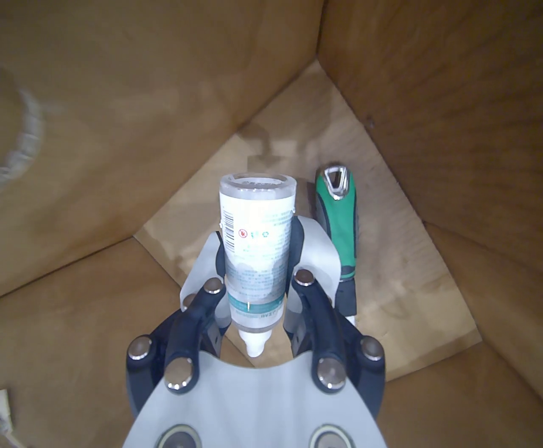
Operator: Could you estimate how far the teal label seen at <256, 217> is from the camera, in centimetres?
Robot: 11.6cm
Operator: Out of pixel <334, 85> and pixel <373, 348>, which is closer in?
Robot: pixel <373, 348>
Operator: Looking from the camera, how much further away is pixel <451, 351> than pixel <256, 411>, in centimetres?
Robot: 13.3cm
